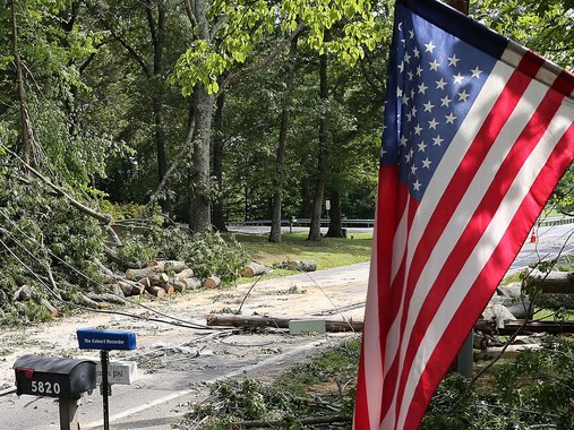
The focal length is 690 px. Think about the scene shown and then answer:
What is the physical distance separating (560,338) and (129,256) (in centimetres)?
1132

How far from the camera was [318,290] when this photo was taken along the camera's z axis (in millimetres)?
17424

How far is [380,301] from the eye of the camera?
367cm

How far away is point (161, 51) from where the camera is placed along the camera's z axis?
30.6 meters

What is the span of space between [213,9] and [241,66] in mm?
20220

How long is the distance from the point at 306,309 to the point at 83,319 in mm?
4419

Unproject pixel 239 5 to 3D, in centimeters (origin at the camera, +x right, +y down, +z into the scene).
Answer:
(-61, -266, 889)

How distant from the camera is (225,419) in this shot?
647 centimetres

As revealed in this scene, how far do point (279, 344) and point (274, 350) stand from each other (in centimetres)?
48

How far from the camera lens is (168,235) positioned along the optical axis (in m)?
19.3

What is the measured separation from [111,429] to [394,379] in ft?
12.8

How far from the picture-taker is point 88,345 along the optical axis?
4754 mm

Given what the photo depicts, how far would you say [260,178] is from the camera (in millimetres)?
31360

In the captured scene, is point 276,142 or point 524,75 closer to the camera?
point 524,75

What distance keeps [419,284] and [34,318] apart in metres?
10.8

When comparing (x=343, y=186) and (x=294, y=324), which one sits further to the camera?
(x=343, y=186)

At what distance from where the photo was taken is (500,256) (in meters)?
3.29

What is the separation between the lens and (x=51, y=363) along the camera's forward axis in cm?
445

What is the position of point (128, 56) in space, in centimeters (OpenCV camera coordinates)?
(-817, -818, 3552)

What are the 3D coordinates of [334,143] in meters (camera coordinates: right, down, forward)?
(2.25, -3.42, 33.58)

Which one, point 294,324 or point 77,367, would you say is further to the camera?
point 294,324

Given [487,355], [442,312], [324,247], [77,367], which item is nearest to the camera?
[442,312]

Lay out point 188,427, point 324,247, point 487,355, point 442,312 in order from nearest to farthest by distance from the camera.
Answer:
point 442,312, point 188,427, point 487,355, point 324,247
